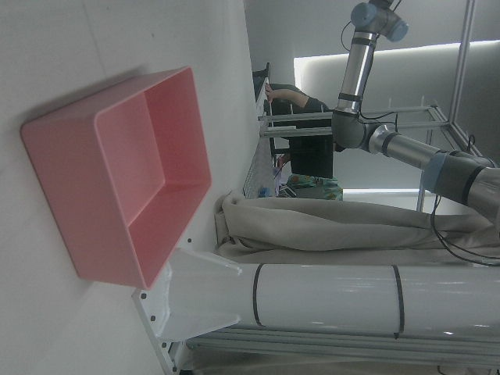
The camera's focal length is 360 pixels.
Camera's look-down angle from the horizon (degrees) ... 12
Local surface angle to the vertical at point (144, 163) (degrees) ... 89
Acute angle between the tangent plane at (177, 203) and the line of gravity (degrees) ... 0
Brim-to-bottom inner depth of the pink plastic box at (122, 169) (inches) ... 3.8
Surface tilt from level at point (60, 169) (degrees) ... 86
